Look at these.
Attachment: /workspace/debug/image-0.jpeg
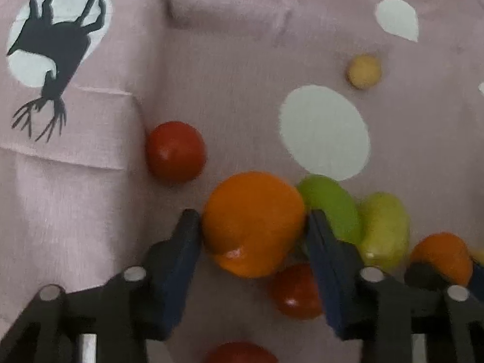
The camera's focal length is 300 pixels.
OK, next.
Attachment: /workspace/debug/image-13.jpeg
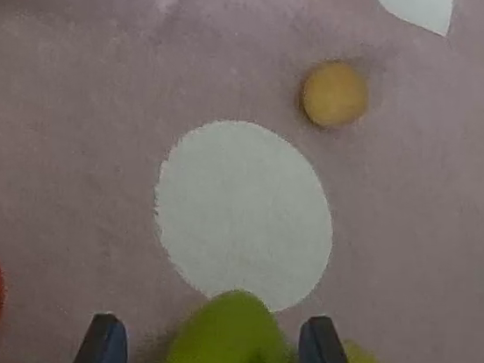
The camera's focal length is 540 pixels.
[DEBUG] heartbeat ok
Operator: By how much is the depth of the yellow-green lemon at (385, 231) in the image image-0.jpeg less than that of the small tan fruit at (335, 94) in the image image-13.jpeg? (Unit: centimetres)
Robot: 6.9cm
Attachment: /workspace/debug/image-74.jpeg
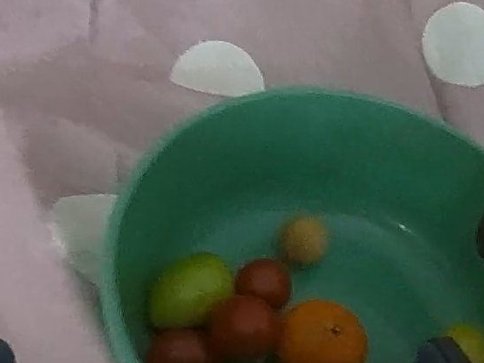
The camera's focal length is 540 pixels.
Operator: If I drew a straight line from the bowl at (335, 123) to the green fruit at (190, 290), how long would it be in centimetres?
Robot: 11.3cm
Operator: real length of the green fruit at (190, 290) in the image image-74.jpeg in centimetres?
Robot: 4.5cm
